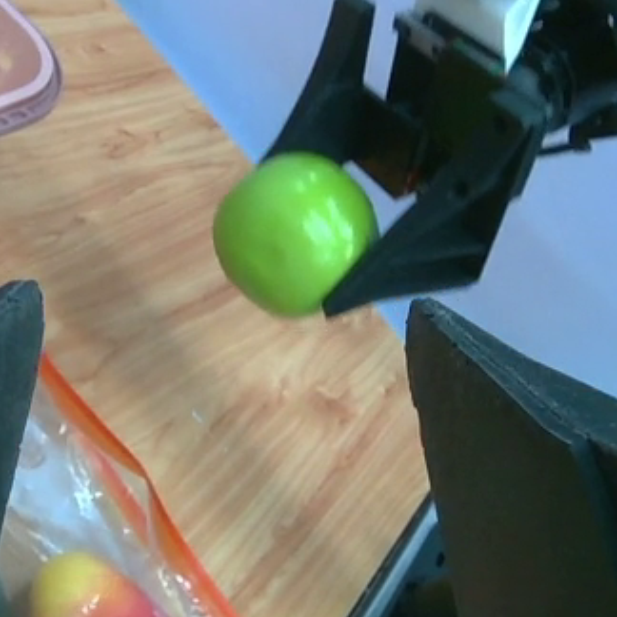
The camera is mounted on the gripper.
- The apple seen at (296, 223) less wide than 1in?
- No.
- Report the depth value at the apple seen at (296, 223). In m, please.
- Looking through the camera, the apple seen at (296, 223) is about 0.328m away.
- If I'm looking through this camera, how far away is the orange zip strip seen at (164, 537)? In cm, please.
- The orange zip strip seen at (164, 537) sits 49.6cm from the camera.
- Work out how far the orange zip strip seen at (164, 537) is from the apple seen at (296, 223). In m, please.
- Measured in 3D, the distance from the orange zip strip seen at (164, 537) to the apple seen at (296, 223) is 0.280m.
